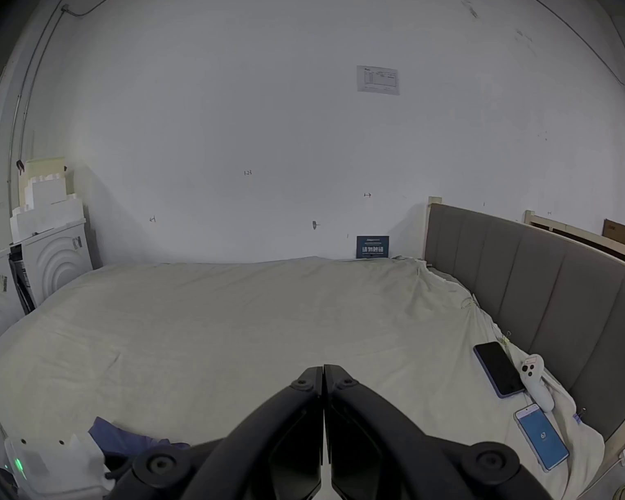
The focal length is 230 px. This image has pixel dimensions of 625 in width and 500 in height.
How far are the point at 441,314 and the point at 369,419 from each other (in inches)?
25.98

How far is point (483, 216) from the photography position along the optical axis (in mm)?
631

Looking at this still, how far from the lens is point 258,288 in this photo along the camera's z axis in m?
0.85

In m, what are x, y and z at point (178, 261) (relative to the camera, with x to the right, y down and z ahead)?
(-0.815, 0.059, 1.264)

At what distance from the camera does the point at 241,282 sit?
0.90 metres

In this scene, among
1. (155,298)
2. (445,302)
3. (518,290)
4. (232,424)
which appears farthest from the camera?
(155,298)

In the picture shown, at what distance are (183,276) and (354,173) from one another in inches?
37.82

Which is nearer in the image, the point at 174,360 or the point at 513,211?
the point at 174,360

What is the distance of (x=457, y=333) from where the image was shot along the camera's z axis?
50.2 cm

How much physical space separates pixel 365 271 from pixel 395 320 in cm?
40.0

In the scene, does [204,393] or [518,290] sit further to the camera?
[518,290]

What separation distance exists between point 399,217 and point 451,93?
812 mm

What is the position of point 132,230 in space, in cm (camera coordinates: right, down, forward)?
(-117.0, -14.6, 122.2)

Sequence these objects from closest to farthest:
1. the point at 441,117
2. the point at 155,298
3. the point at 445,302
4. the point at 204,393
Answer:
the point at 204,393
the point at 445,302
the point at 155,298
the point at 441,117

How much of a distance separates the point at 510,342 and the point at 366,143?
3.424 ft

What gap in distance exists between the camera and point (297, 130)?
3.514 ft

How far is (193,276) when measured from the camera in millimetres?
974

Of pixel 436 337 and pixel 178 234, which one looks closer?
pixel 436 337

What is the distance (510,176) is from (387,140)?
2.819 ft

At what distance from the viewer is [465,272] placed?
711mm

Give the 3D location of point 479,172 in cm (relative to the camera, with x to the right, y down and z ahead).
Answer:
(95.6, -47.1, 107.4)

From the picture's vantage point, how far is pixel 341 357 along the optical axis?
48.3cm

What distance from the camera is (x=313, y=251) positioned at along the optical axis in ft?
4.03
